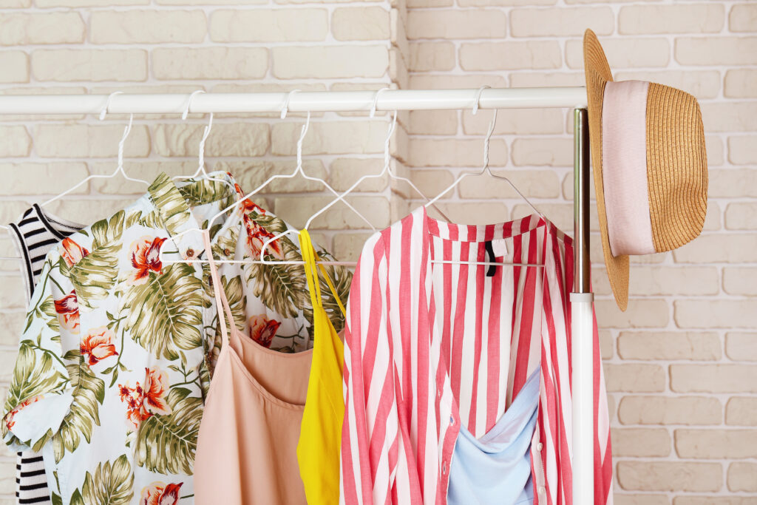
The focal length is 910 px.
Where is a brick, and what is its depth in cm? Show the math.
Location: (335, 213)
Opposite edges: (274, 210), (387, 214)
Span in pixels = √((387 − 274)² + (214 − 210)²) = 113 px
Actual span ≈ 19.7 cm
Depth = focal length × actual span / span in pixels = 910 × 19.7 / 113 = 158.6 cm
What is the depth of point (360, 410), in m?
1.141
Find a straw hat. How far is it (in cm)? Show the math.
Location: (642, 165)
Opposite edges: (593, 32), (625, 309)
Span in pixels = √((625 − 593)² + (309 − 32)²) = 279 px
Actual span ≈ 32.7 cm
Depth = focal length × actual span / span in pixels = 910 × 32.7 / 279 = 106.7 cm
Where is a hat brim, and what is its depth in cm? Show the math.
Location: (595, 138)
Opposite edges: (588, 29), (620, 309)
Span in pixels = √((620 − 588)² + (309 − 29)²) = 282 px
Actual span ≈ 33.8 cm
Depth = focal length × actual span / span in pixels = 910 × 33.8 / 282 = 109.1 cm
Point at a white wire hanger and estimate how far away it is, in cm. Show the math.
Location: (259, 189)
Opposite edges: (167, 263), (307, 174)
Span in pixels = √((307 − 167)² + (263 − 174)²) = 166 px
Actual span ≈ 22.8 cm
Depth = focal length × actual span / span in pixels = 910 × 22.8 / 166 = 125.0 cm
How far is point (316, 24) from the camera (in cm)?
156.3
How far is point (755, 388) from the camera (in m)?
1.772
